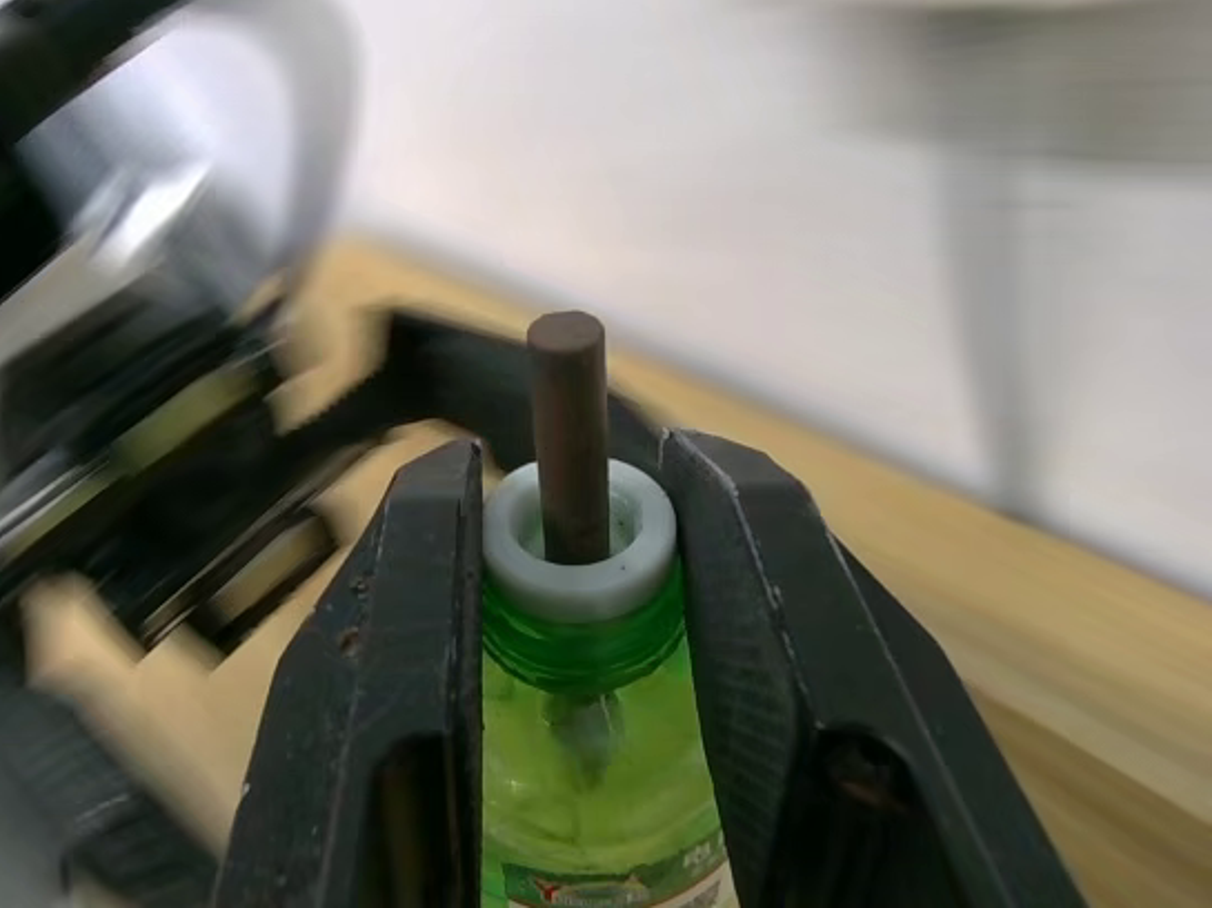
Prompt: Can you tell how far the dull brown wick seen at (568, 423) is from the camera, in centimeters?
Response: The dull brown wick seen at (568, 423) sits about 8.0 centimeters away.

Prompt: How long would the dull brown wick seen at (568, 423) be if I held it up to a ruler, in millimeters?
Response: Probably 25 millimeters.

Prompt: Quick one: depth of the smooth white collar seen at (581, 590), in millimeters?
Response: The smooth white collar seen at (581, 590) sits about 83 millimeters away.

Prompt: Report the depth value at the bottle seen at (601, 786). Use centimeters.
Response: Maybe 9.2 centimeters.

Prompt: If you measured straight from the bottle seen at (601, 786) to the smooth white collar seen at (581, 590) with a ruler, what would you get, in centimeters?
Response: About 2.6 centimeters, straight-line.

